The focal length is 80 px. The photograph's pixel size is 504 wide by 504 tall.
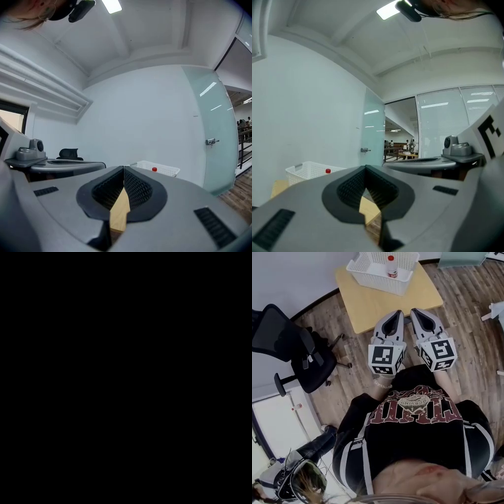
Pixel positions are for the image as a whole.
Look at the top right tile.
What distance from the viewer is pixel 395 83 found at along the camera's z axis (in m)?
2.290

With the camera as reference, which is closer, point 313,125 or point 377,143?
point 313,125

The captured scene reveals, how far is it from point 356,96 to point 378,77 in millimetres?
1639

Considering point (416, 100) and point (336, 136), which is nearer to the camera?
point (336, 136)

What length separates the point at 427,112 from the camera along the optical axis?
1.675 m

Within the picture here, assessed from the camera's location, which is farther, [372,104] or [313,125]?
[372,104]

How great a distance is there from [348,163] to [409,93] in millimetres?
2231

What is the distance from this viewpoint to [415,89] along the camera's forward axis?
1936 mm

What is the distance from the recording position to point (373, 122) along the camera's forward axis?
1.778 meters

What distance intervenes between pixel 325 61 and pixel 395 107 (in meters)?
3.033

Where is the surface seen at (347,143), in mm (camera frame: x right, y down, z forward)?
(-509, 292, 1217)

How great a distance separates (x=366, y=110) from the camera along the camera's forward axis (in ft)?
5.232

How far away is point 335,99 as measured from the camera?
106.2 centimetres

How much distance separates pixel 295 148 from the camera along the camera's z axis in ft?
1.818

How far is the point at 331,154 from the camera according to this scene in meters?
0.953

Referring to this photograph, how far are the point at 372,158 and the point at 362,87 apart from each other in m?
1.598

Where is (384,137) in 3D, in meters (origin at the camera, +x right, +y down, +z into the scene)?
(0.179, 0.329, 2.120)
